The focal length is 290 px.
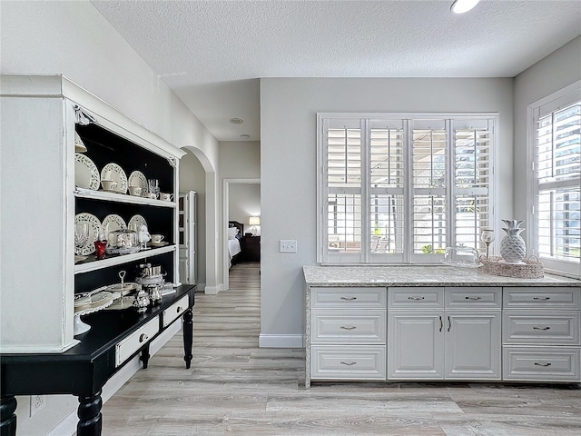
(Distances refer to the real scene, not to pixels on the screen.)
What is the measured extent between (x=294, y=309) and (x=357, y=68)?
2.49 meters

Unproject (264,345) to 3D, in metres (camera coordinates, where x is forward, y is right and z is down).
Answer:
(3.00, -0.27, 1.33)

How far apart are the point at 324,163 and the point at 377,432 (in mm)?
2253

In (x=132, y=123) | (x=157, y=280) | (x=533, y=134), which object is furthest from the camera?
(x=533, y=134)

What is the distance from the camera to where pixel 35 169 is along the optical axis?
1.27 m

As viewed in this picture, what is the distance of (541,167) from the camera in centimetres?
268

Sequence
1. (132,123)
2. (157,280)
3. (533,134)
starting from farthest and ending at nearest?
(533,134), (157,280), (132,123)

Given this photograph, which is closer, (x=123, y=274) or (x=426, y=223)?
(x=123, y=274)

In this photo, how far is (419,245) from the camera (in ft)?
9.74

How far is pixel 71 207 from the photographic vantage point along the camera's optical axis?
1326 millimetres

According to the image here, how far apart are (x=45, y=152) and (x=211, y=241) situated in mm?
3991

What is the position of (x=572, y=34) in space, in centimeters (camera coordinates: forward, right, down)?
(229, 224, -145)

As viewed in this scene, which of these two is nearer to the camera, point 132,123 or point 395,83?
point 132,123

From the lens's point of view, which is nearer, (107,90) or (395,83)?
(107,90)

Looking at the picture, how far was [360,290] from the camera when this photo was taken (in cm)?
231

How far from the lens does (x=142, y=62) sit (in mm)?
2598

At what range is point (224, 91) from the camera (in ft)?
10.8

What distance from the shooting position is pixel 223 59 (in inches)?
103

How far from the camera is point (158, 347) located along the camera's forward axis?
301cm

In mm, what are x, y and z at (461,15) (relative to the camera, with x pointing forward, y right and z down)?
(2088, 1238, -1462)

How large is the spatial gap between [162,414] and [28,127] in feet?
6.31

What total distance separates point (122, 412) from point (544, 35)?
428cm

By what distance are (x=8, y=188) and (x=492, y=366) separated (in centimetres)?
328
